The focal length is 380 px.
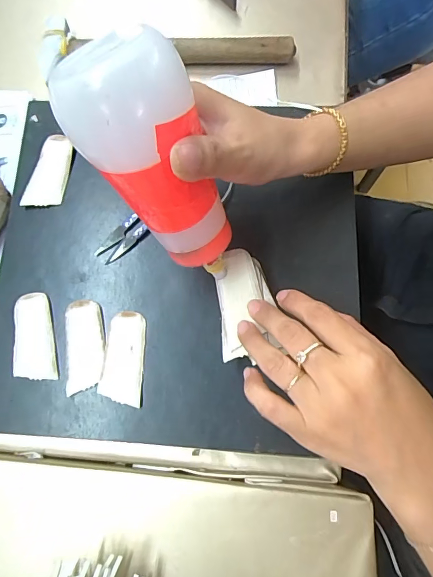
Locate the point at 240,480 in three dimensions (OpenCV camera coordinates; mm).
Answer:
(19, 151, 302)

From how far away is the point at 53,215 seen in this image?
0.34 meters

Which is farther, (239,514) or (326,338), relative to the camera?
(239,514)

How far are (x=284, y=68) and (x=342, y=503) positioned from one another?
401mm

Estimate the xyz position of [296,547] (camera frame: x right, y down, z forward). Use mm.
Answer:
(59, 192, 284)

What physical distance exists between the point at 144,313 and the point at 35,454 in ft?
0.48

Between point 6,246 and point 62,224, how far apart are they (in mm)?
52

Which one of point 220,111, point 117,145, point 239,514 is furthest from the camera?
point 239,514

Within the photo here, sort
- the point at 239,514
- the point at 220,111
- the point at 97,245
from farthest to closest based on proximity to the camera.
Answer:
the point at 97,245
the point at 239,514
the point at 220,111

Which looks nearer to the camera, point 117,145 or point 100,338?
point 117,145

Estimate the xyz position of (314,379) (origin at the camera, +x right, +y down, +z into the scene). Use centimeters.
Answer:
(5.7, 5.3, 22.4)

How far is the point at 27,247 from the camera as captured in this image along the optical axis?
0.33m

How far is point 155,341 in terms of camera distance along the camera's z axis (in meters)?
0.31

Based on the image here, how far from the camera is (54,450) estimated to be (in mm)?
319

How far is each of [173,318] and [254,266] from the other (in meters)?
0.08

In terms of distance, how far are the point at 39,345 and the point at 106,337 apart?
54mm

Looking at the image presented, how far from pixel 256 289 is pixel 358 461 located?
12.9cm

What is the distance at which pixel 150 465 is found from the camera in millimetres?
314

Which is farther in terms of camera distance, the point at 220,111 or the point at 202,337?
the point at 202,337

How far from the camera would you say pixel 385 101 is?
0.28 m

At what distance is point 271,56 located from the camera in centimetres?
38.4

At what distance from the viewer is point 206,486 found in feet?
0.99

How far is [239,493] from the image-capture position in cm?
29.8
